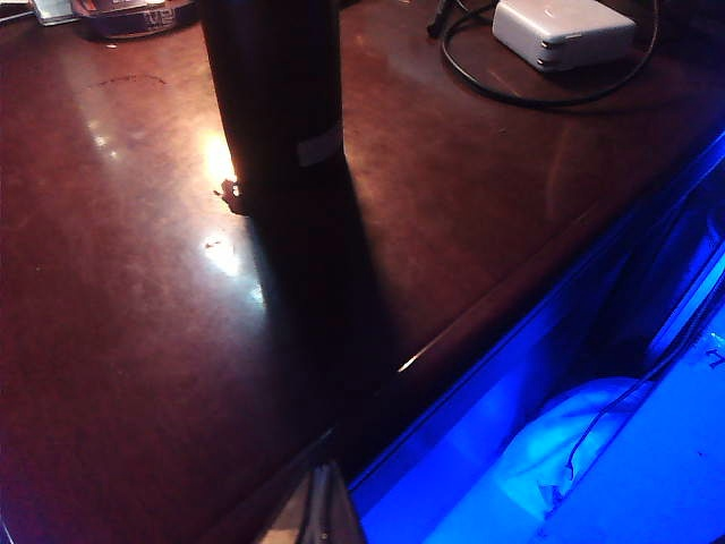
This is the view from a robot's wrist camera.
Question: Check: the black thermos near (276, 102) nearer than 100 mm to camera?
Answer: No

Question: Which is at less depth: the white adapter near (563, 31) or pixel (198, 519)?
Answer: Pixel (198, 519)

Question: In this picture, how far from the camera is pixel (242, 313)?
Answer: 22.1 cm

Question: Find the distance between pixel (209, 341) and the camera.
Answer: 21.0 cm

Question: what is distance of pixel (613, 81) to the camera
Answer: 37.7 cm

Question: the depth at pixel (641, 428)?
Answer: 49.1 cm

